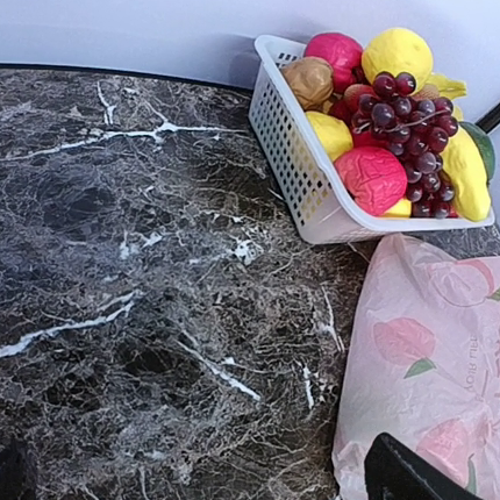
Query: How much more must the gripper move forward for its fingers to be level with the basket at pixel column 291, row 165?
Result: 34 cm
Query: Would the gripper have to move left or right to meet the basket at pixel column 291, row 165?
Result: right
